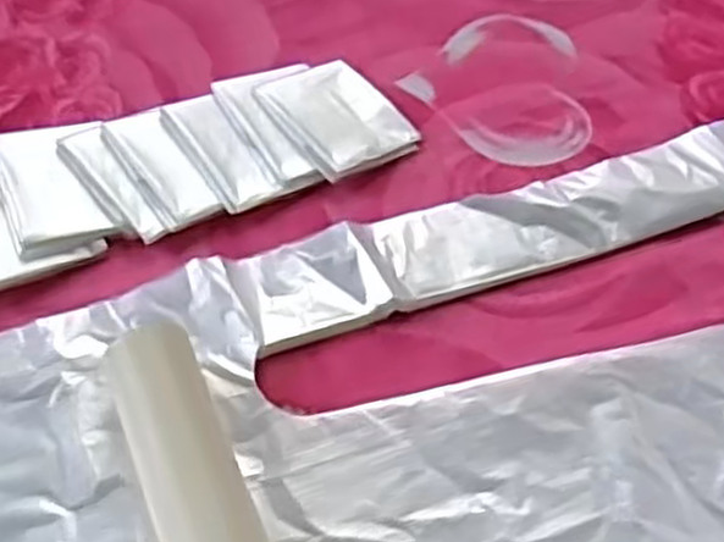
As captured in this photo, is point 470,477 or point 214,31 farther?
point 214,31

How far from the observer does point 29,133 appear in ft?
1.678

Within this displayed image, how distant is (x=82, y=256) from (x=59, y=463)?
4.51 inches

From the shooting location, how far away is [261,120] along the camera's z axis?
1.733 feet

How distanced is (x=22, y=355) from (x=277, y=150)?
17.0 cm

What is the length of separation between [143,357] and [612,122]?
30.6 centimetres

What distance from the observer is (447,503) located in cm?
41.5

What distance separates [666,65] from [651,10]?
5.3 centimetres

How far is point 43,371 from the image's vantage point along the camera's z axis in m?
0.438

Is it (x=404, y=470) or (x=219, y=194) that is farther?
(x=219, y=194)

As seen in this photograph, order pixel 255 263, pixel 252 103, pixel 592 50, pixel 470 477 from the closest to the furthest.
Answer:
pixel 470 477, pixel 255 263, pixel 252 103, pixel 592 50

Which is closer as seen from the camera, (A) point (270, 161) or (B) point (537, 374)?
(B) point (537, 374)

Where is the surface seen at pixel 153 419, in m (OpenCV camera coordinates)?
(-0.088, 0.062, 0.402)

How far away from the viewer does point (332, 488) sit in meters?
0.415

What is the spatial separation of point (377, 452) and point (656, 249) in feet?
0.618

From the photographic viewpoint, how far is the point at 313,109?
53.5 centimetres

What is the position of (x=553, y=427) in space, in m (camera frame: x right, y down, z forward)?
(0.086, 0.070, 0.432)

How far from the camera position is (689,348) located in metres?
0.459

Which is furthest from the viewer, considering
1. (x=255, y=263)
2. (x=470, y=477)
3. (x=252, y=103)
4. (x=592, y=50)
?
(x=592, y=50)

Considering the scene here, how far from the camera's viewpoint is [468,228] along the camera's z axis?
19.56 inches

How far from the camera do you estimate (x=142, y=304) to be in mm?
461

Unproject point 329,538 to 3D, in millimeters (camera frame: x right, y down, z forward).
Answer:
(-14, 111, 404)

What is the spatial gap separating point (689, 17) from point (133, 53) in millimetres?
362
